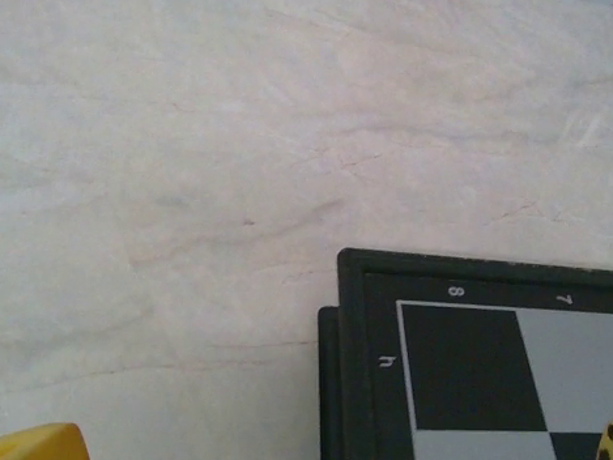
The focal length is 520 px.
- Along the viewing direction, how far away is the point at column 582, row 416 in cm? Roughly is fine. Say it as you would aloud.
- fourteen centimetres
- Which of these two is further from the camera: the point at column 228, row 245, the point at column 364, row 116?
- the point at column 364, row 116
- What's the range from the camera to the point at column 514, row 302 in cm? Roughly is fine. Say it as you would aloud.
- seventeen centimetres
- How far into the scene is the point at column 124, row 318, counting from the camera in cm? Roughly is fine. Say it as you would aloud.
- nineteen centimetres
